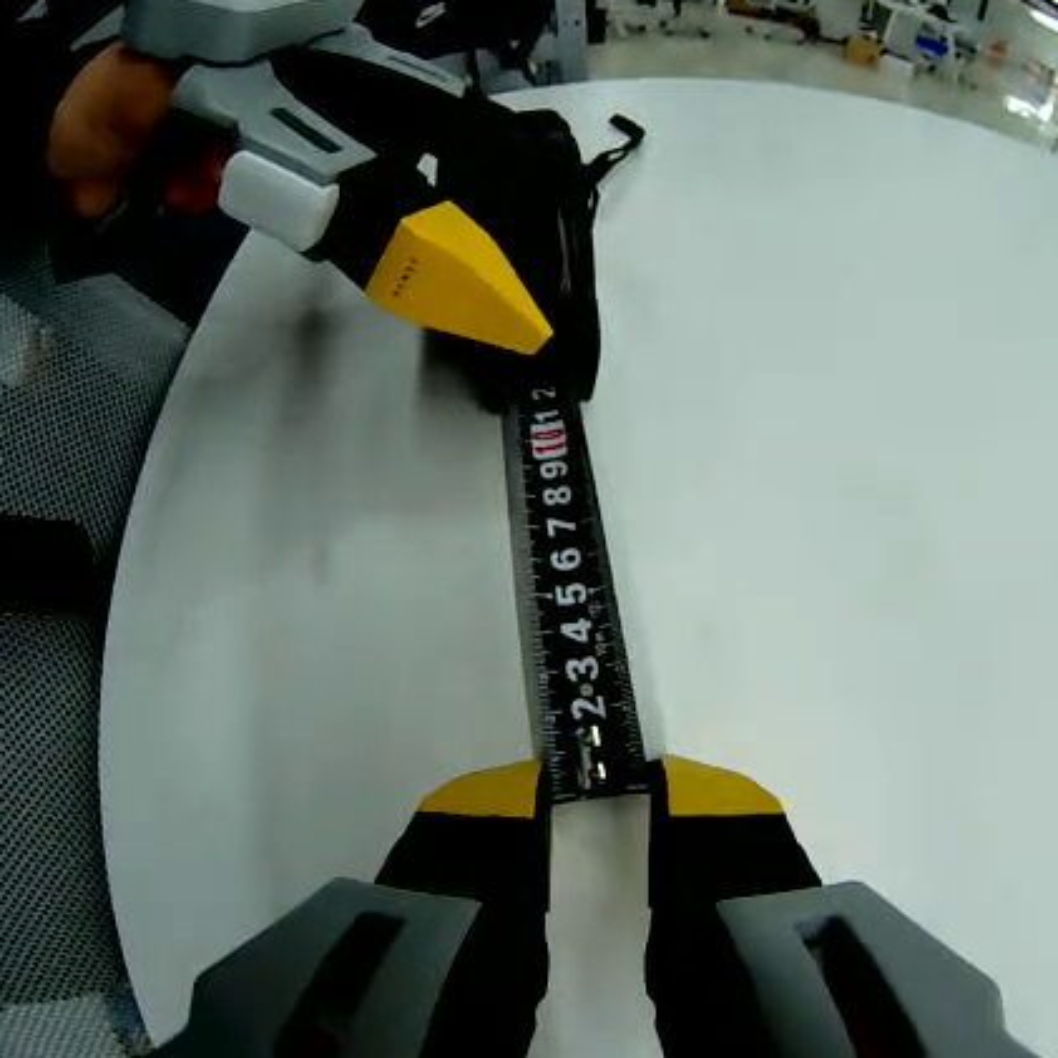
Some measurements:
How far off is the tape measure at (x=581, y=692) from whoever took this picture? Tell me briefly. In this image, the depth of the tape measure at (x=581, y=692) is roughly 115 millimeters.
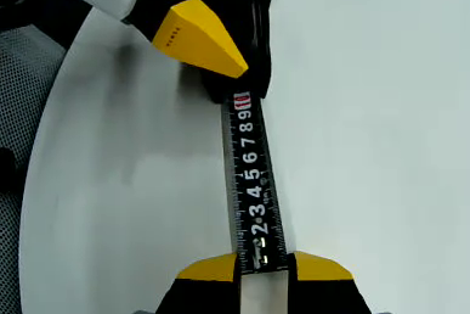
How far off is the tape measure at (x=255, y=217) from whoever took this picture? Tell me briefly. In this image, the depth of the tape measure at (x=255, y=217) is roughly 116 millimeters.
